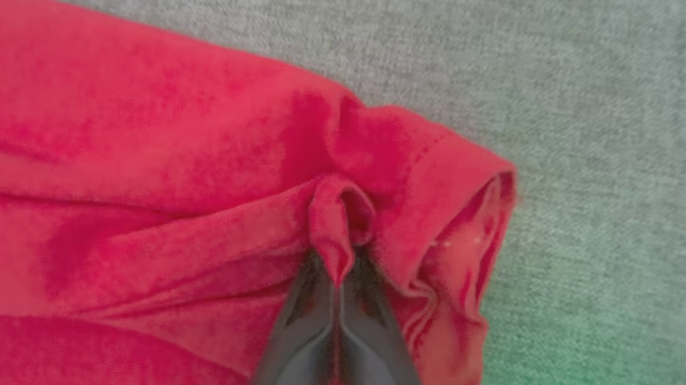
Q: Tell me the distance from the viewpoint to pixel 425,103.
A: 10.3 centimeters from the camera.
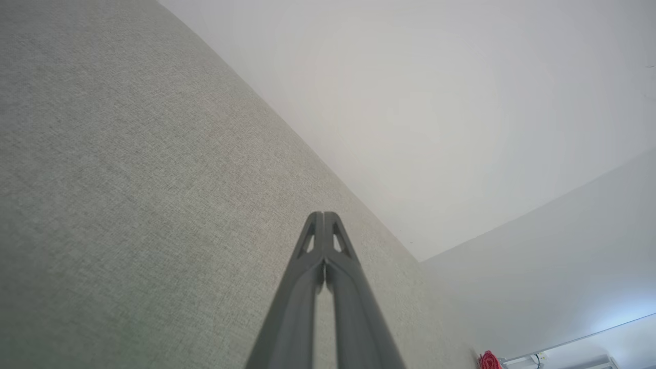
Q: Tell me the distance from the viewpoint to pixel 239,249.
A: 21.1 centimeters from the camera.
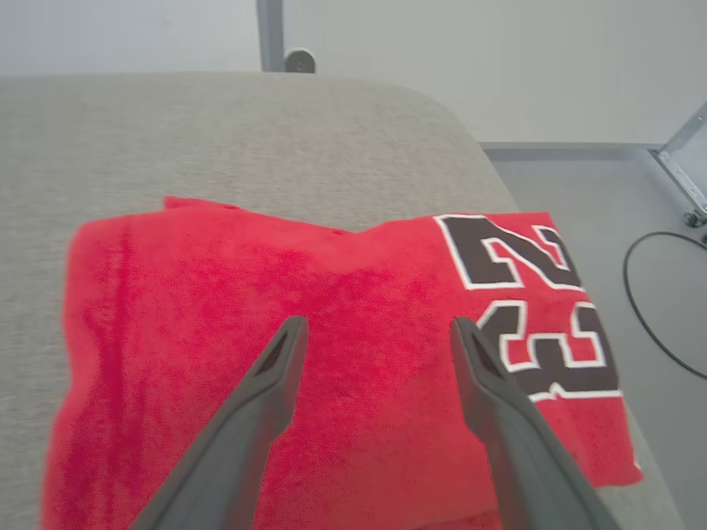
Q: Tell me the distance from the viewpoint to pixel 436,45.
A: 60.7 centimeters from the camera.
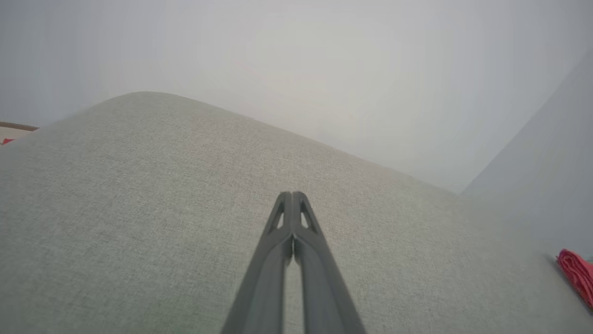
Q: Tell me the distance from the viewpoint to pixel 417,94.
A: 61.7 centimeters from the camera.
